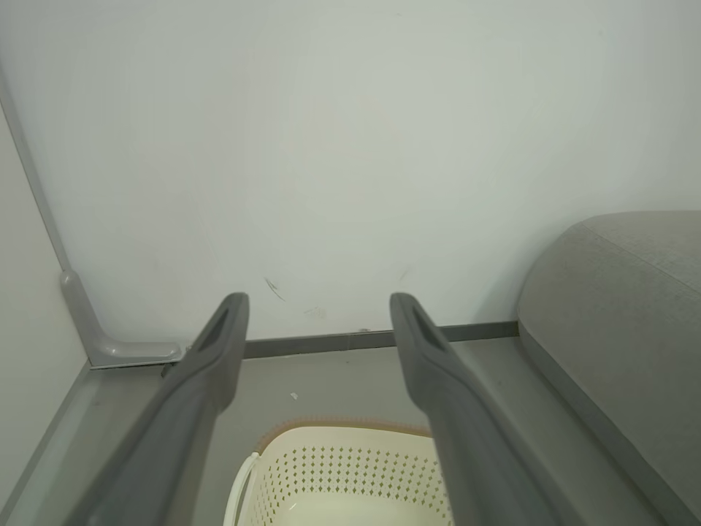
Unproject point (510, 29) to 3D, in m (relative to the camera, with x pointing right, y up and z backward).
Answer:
(0.220, 0.320, -0.492)

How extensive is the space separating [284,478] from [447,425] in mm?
471

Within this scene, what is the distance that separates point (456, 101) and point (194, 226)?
442mm

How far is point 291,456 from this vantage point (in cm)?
45.0

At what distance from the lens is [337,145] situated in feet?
1.755

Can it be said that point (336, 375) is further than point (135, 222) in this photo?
Yes

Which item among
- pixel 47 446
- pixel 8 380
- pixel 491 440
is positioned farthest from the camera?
pixel 47 446

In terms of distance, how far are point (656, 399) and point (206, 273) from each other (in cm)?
66.2

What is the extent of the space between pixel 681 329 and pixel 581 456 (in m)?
0.274

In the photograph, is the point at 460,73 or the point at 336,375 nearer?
the point at 460,73

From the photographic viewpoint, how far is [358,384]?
67.5 centimetres

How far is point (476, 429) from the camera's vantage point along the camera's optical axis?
6.4cm

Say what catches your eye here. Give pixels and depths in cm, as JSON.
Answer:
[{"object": "basket", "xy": [342, 472], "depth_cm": 47.5}]

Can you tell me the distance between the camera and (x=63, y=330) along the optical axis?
51.9cm

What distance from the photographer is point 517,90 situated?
539mm

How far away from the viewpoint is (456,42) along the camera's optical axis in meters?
0.489

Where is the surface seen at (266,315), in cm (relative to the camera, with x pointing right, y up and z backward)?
(-15.9, -10.2, -68.0)

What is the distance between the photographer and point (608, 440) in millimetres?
561
